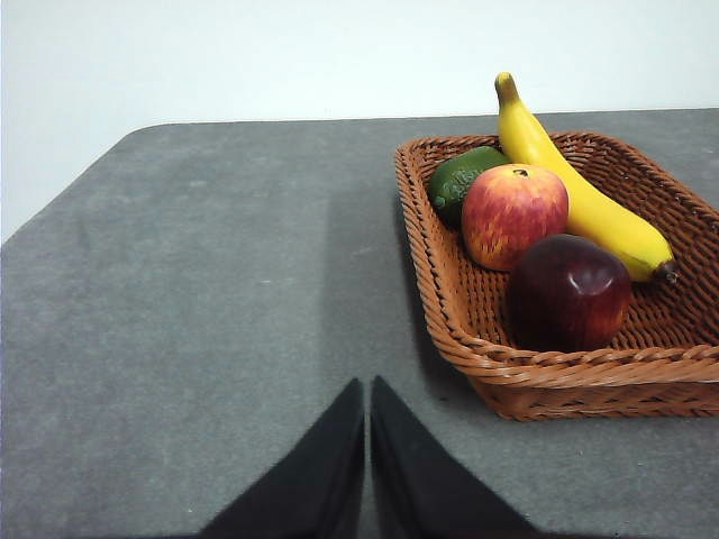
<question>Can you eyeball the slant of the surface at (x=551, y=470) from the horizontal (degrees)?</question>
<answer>0</answer>
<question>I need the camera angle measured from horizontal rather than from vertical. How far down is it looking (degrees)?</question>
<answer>33</answer>
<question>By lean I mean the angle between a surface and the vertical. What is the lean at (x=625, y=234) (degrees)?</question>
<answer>61</answer>
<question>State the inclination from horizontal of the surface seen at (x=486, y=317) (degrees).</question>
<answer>2</answer>
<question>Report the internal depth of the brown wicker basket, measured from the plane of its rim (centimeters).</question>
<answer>5.2</answer>
